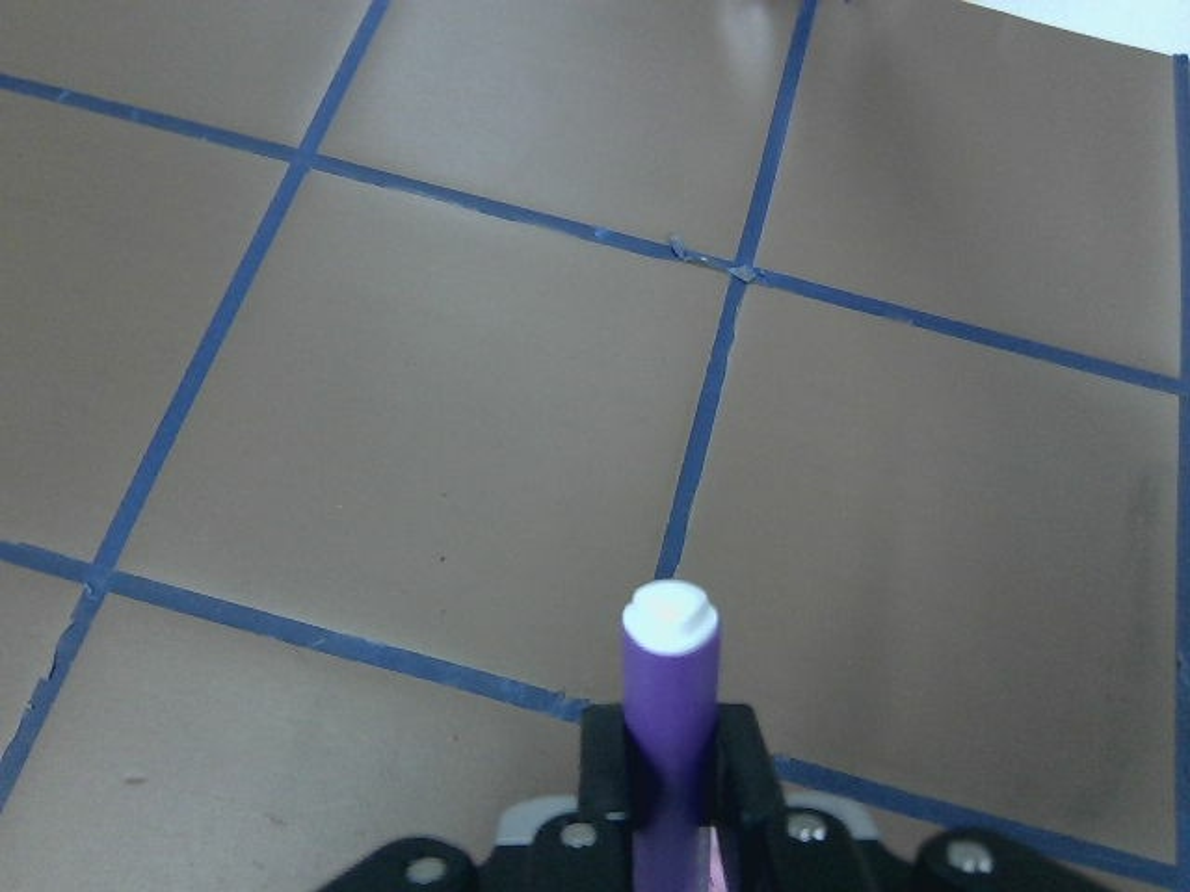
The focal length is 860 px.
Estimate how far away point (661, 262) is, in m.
0.457
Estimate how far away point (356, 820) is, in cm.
35.2
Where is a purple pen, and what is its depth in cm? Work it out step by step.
Location: (672, 621)
Edge pixels: (633, 735), (713, 735)
Size in pixels = 713 - 633 = 80 px
Actual size ~ 1.3 cm
Distance = focal length * actual size / size in pixels = 860 * 1.3 / 80 = 14.0 cm
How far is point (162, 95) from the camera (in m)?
0.476
